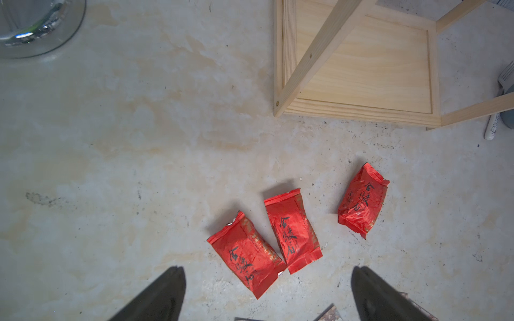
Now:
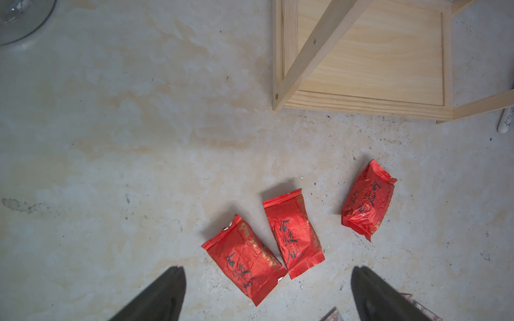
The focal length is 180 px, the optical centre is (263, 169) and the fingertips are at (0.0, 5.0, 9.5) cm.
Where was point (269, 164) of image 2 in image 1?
[270, 165]
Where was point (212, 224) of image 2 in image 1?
[217, 220]
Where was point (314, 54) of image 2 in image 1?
[311, 65]
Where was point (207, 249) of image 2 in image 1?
[211, 243]
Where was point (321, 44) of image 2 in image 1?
[317, 57]
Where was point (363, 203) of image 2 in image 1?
[358, 202]
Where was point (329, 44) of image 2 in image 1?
[322, 57]
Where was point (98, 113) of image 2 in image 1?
[116, 117]
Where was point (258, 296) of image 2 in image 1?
[259, 289]
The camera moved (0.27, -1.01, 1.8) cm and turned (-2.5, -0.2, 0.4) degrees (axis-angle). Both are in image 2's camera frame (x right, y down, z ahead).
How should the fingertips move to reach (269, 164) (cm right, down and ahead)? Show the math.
Same point in image 1: (270, 165)
Lens distortion: small
Without the rotation = (270, 165) rotated by (2.5, 0.2, -0.4) degrees = (271, 157)
Shift in y = 157 - 164 = -7 px, too small to triangulate
Depth: about 24.3 cm
Right of the camera = (x - centre x) * depth / focal length = (269 - 263) * 24.3 / 180 = 0.8 cm
Down from the camera = (y - centre y) * depth / focal length = (164 - 169) * 24.3 / 180 = -0.7 cm
From the fingertips = (right, down, depth) - fingertips = (0.8, -0.7, 24.3) - (0.0, 5.0, 9.5) = (0.8, -5.7, 14.8) cm
Between the fingers? no
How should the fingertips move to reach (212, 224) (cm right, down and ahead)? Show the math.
Same point in image 1: (217, 220)
Lens distortion: small
Without the rotation = (217, 220) rotated by (2.5, 0.2, -0.4) degrees = (219, 212)
Shift in y = 212 - 224 = -12 px
Pixels from centre = 212 - 169 = 43 px
Depth = (focal length * move down - pixels from centre * move ahead) / shift = (180 * (-1.01) - 43 * 1.8) / (-12) = (-181.8 - 77.4) / (-12) = -259.2 / (-12) = 21.6 cm
Right of the camera: about -6.0 cm
Down from the camera: about 6.1 cm
From the fingertips = (right, down, depth) - fingertips = (-6.0, 6.1, 21.6) - (0.0, 5.0, 9.5) = (-6.0, 1.1, 12.1) cm
Between the fingers? no
